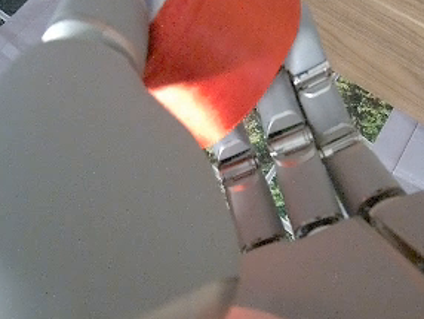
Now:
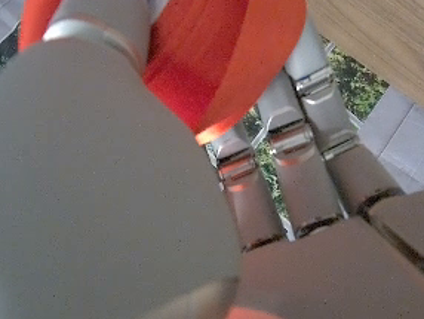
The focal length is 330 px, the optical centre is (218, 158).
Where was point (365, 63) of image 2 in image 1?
[369, 88]
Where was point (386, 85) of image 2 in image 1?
[390, 107]
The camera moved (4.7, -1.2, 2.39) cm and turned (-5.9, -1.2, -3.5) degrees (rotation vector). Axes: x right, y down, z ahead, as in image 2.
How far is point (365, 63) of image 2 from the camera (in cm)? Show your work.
Match in image 1: (369, 88)
Lens distortion: small, but non-square pixels can throw off triangulation
Depth ~ 55.4 cm
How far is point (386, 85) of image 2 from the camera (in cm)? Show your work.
Match in image 1: (390, 107)
Lens distortion: small, but non-square pixels can throw off triangulation
Depth ~ 55.7 cm
